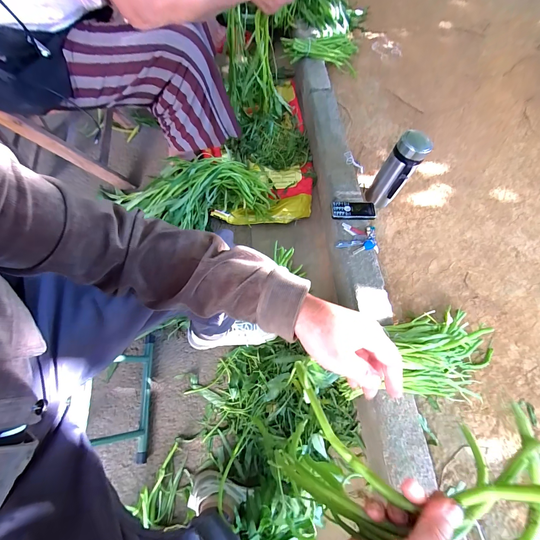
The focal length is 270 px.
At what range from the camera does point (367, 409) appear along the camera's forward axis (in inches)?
24.22

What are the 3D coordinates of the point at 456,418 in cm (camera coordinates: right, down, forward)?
(44.4, 35.5, 64.5)

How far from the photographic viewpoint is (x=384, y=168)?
0.81m

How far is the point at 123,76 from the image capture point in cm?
59.5

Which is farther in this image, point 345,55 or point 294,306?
point 345,55

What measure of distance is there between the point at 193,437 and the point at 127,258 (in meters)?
0.59

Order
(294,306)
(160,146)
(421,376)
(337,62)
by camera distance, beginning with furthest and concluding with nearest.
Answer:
1. (337,62)
2. (160,146)
3. (421,376)
4. (294,306)

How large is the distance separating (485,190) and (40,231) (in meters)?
1.24

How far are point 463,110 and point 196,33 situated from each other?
111.7 centimetres

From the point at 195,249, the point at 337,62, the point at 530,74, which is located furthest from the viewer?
the point at 530,74

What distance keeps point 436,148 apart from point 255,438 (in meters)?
1.19

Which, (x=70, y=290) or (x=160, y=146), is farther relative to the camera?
(x=160, y=146)

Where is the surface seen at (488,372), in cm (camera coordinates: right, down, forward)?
(56.5, 26.6, 70.1)

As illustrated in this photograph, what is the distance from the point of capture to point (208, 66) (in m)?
0.62

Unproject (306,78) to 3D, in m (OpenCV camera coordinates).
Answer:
(0.148, -0.771, 1.088)

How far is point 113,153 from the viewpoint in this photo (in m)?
1.07

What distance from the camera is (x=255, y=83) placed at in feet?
2.72

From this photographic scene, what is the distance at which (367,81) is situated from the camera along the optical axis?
1.13 metres

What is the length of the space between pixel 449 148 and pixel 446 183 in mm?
206

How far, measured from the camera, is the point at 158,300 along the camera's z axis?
29.3cm

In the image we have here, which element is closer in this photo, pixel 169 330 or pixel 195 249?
pixel 195 249

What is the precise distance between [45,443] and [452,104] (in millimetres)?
1606

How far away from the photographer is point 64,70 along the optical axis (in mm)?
581
